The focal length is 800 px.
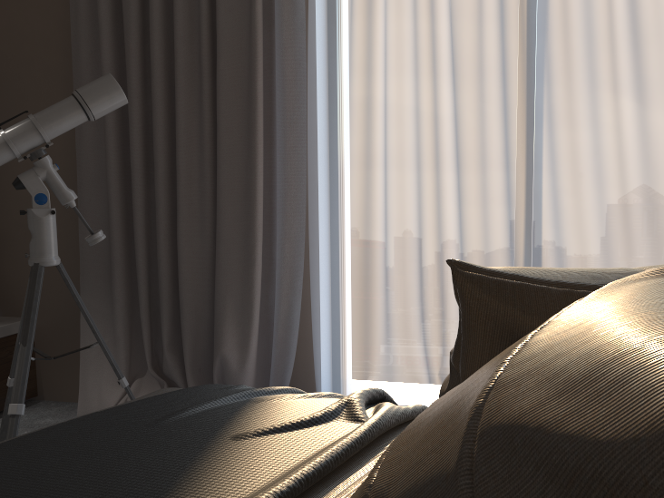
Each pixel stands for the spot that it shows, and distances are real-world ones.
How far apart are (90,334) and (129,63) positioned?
45.2 inches

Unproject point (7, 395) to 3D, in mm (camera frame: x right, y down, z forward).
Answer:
(-1199, 553, 3172)

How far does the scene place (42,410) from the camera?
3.75m

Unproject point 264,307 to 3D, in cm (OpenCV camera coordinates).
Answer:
(-27, 24, 337)

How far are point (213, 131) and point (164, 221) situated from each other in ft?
1.39

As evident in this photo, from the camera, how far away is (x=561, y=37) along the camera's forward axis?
292cm

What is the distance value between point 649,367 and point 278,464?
944 mm

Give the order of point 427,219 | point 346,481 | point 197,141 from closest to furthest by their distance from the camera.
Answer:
1. point 346,481
2. point 427,219
3. point 197,141

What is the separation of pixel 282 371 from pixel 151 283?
68 centimetres

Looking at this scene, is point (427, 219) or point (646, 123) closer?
point (646, 123)

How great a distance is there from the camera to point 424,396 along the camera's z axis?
3282mm

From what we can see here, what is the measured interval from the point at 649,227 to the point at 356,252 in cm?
116

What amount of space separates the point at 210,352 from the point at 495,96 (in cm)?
155

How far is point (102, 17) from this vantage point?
344 centimetres

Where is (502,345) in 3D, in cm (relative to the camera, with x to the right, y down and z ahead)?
(17, 10, 79)

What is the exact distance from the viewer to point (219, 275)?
3.27 m

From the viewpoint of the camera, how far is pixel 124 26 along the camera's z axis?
135 inches

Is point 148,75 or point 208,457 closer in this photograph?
point 208,457

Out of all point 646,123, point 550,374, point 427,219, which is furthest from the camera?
point 427,219

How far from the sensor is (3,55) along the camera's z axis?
12.4 feet

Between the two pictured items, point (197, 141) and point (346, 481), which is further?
point (197, 141)

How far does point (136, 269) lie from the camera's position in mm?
3463

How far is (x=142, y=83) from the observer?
3436mm
